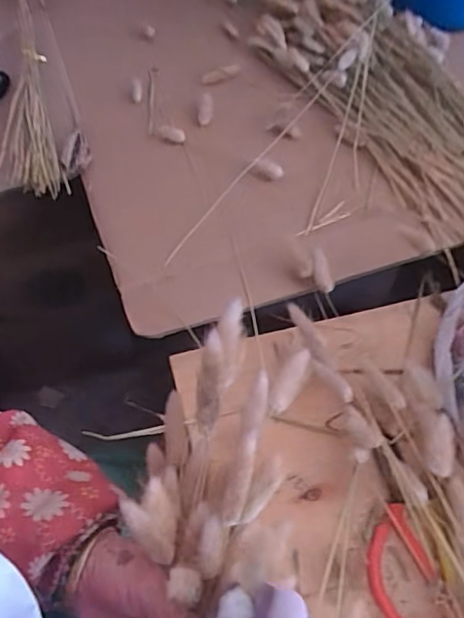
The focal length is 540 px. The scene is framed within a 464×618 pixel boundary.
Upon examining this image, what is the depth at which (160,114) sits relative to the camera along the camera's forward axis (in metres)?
0.676

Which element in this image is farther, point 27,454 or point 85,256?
point 85,256

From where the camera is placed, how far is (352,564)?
1.286ft

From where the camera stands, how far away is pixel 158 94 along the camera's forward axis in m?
0.684

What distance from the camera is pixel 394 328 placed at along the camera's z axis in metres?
0.529

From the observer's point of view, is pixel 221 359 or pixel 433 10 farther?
pixel 433 10

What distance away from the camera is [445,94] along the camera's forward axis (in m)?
0.667

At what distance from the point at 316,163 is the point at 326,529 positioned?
0.388 meters

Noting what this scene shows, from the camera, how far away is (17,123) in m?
0.589

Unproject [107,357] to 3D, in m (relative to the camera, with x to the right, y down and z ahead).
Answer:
(-0.248, 0.097, 1.066)

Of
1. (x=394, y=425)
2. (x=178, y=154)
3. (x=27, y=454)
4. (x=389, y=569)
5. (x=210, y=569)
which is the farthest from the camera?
(x=178, y=154)

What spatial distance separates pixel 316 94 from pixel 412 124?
0.370ft

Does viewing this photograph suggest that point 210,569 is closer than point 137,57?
Yes

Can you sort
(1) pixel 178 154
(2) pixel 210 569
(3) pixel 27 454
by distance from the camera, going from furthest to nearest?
(1) pixel 178 154
(3) pixel 27 454
(2) pixel 210 569

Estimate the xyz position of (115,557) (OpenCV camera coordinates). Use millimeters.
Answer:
(-72, 153, 322)

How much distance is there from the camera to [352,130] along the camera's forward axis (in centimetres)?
63.0

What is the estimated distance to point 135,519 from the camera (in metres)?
0.287

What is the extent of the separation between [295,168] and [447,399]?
0.967 ft

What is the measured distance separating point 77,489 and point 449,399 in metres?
0.305

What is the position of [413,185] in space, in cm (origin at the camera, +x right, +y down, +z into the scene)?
(18.7, -12.6, 58.4)

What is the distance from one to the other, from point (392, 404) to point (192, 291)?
20.3 centimetres

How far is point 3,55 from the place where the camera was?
0.733m

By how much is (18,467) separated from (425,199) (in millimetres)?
461
